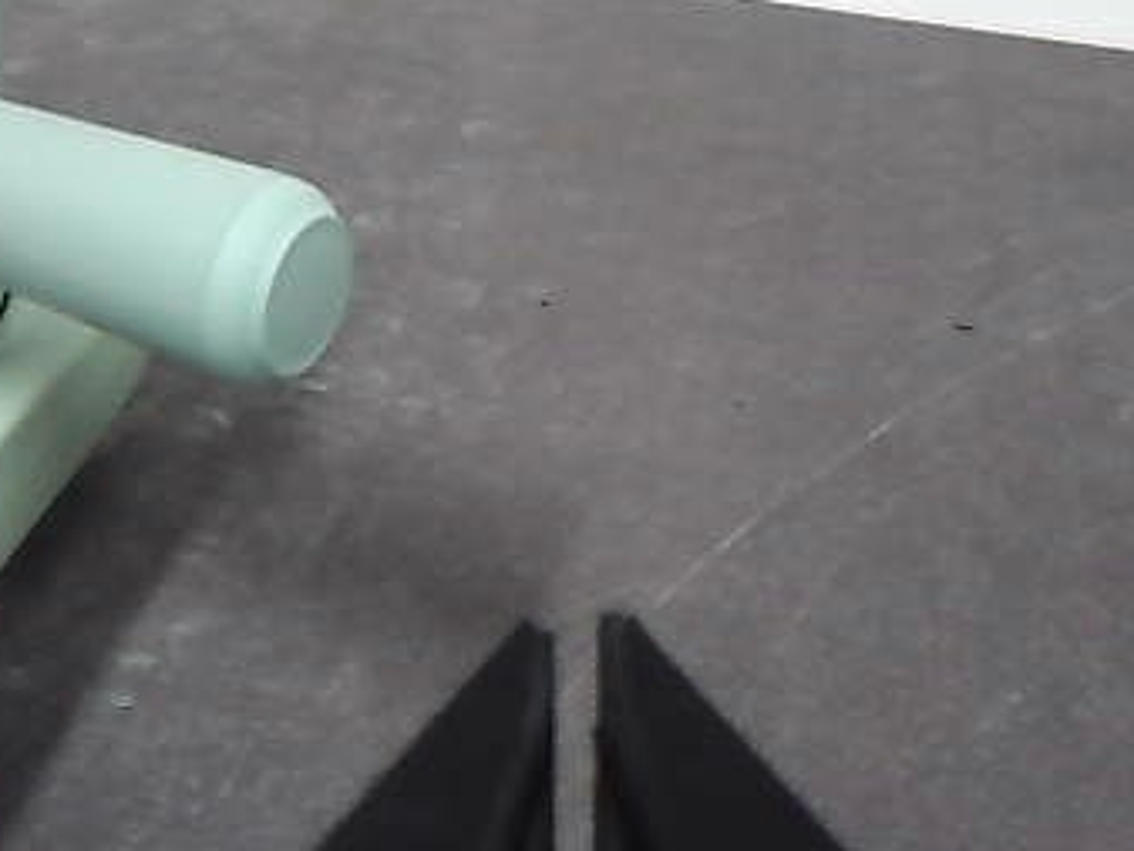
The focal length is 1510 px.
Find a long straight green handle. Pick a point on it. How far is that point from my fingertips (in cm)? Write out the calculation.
Where the fingertips would meet: at (580, 671), depth ≈ 12.3 cm
Long straight green handle: at (193, 253), depth ≈ 21.5 cm
Ahead = object depth - fingertip depth = 21.5 - 12.3 = 9.2 cm
Right of the fingertips ≈ -5.4 cm
Down from the fingertips ≈ -3.7 cm
Straight-line distance = sqrt(ahead^2 + right^2 + down^2) = sqrt(9.2^2 + (-5.4)^2 + (-3.7)^2) = 11.3 cm
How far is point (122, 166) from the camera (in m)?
0.226
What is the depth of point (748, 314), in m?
0.457
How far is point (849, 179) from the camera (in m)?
0.551
